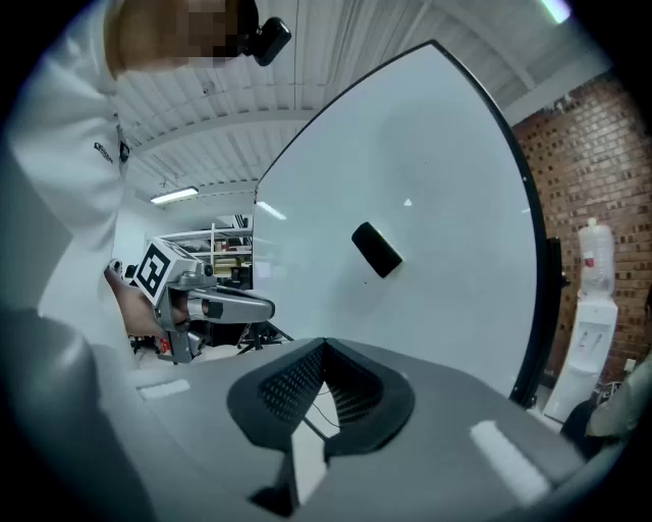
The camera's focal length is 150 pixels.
Q1. I need to know: is pixel (243, 133) nearer the camera than pixel (357, 272) is?
A1. Nope.

Q2. Is it pixel (440, 261) or pixel (231, 177) that's closer to the camera?
A2. Closer: pixel (440, 261)

Q3. Could you estimate how far pixel (408, 257) is from the camera (centimetres)?
A3. 27.5 centimeters from the camera.

Q4. What's the z-distance of pixel (412, 317) from the camera (centimetres)?
A4. About 26.3 centimeters from the camera.

